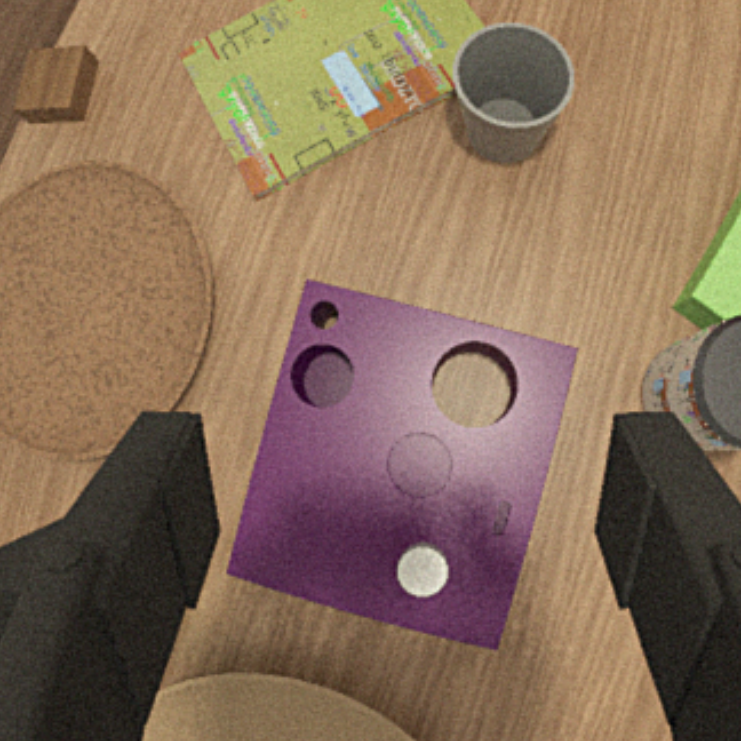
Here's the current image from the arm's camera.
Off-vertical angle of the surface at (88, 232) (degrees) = 90
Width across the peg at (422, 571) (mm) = 27
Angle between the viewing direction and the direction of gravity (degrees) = 8
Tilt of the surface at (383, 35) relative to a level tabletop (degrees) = 0
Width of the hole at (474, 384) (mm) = 50
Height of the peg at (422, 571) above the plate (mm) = 21
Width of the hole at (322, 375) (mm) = 38
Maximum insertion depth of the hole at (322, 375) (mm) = 43
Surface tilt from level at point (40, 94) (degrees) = 0
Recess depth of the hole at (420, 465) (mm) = 8
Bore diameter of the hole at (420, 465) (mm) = 37
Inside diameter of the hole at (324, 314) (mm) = 17
